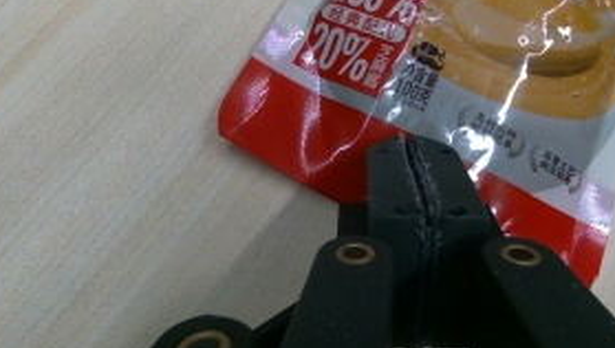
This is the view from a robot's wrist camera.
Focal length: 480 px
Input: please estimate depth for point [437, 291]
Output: about 7.6cm
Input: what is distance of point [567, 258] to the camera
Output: about 10.4cm
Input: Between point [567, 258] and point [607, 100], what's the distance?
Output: about 4.3cm
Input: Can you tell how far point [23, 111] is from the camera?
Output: about 11.8cm
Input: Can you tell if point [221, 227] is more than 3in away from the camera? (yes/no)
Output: yes
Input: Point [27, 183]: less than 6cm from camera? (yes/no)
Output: no
